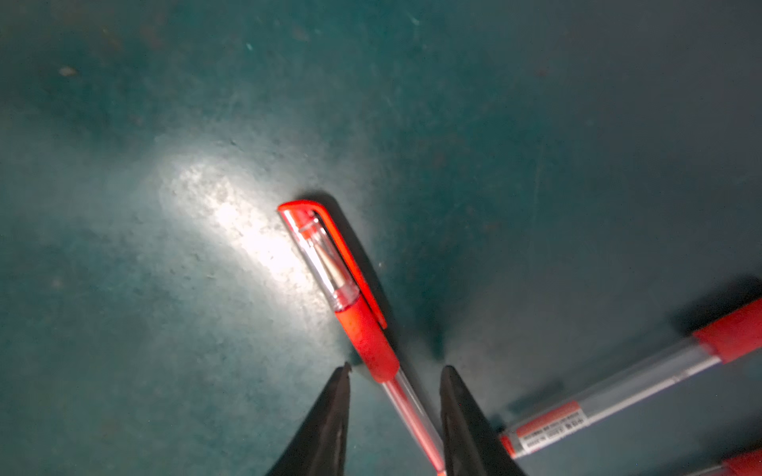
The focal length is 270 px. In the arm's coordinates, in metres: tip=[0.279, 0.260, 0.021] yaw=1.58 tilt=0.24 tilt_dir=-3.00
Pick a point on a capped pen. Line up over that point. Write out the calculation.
Capped pen: pixel (364, 334)
Where the gripper would land: (390, 382)
Gap right in the picture ~ -0.009 m
Gap up in the picture ~ 0.018 m
Picture right, in the arm's axes = (cos(yaw), sin(yaw)) = (cos(1.58), sin(1.58)) = (-0.009, 1.000)
Picture up, in the arm's axes = (-sin(yaw), cos(yaw)) = (-1.000, -0.009)
Move = gap right * picture right + gap up * picture up = -0.009 * (-0.009, 1.000) + 0.018 * (-1.000, -0.009) = (-0.018, -0.009) m
Target = tip + move = (0.279, 0.260) + (-0.018, -0.009) = (0.261, 0.251) m
Length of the move = sqrt((-0.018)**2 + (-0.009)**2) = 0.02012 m
Lined up already (within 0.02 m)? 0.02012 >= 0.02, so no
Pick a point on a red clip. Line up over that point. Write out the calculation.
Red clip: pixel (351, 265)
Where the gripper would land: (390, 382)
Gap right in the picture ~ -0.014 m
Gap up in the picture ~ 0.040 m
Picture right, in the arm's axes = (cos(yaw), sin(yaw)) = (cos(1.58), sin(1.58)) = (-0.009, 1.000)
Picture up, in the arm's axes = (-sin(yaw), cos(yaw)) = (-1.000, -0.009)
Move = gap right * picture right + gap up * picture up = -0.014 * (-0.009, 1.000) + 0.040 * (-1.000, -0.009) = (-0.040, -0.014) m
Target = tip + move = (0.279, 0.260) + (-0.040, -0.014) = (0.239, 0.246) m
Length of the move = sqrt((-0.040)**2 + (-0.014)**2) = 0.042 m
Lined up already (within 0.02 m)? 0.042 >= 0.02, so no
